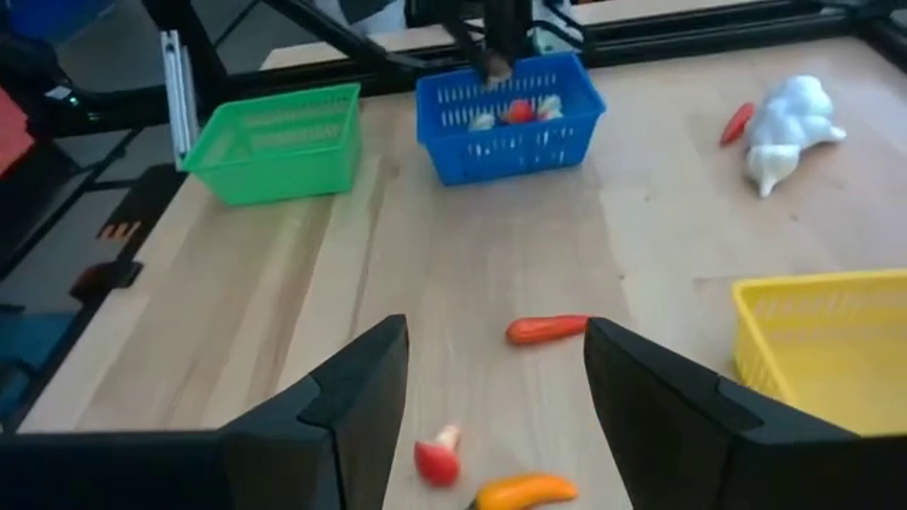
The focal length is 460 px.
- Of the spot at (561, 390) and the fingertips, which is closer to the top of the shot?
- The fingertips.
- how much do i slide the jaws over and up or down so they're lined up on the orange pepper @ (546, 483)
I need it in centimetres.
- Right 3.5 cm, then down 13.2 cm.
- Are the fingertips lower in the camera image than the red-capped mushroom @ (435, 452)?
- No.
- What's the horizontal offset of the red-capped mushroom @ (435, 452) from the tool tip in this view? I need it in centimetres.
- Left 2.1 cm.
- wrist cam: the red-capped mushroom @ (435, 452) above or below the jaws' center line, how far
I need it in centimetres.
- Down 12.2 cm.
